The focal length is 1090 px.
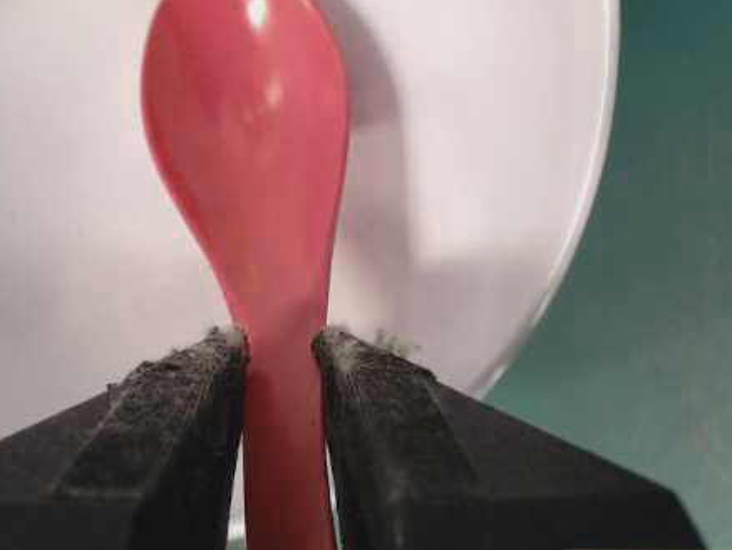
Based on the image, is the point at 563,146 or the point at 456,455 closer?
the point at 456,455

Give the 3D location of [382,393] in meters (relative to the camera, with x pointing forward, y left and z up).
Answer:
(0.120, -0.002, -0.013)

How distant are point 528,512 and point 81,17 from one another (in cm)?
15.2

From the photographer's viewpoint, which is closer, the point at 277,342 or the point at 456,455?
the point at 456,455

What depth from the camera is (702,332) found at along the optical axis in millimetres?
225

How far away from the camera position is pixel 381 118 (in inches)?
7.72

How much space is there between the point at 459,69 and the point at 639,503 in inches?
4.33

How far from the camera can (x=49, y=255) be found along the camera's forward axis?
20.5 cm

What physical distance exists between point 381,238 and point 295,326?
0.034 metres

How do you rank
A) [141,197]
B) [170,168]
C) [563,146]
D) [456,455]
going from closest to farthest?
[456,455] < [563,146] < [170,168] < [141,197]

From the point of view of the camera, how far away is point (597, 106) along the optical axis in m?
0.152

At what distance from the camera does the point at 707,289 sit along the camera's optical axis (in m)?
0.222

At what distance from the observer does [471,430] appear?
10.6 cm

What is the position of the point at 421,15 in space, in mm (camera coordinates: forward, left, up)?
(186, -9, 44)

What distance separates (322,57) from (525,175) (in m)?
0.042

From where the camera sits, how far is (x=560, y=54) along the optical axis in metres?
0.160

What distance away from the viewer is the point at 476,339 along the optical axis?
0.563 ft

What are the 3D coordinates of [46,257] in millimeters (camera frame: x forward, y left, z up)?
(205, 61, 3)

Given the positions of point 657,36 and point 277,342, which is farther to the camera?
point 657,36

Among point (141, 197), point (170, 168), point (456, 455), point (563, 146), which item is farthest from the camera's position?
point (141, 197)

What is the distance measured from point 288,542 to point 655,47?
0.118 meters

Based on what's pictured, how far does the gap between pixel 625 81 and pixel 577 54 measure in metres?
0.059

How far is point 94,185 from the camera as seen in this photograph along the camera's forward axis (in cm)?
21.0
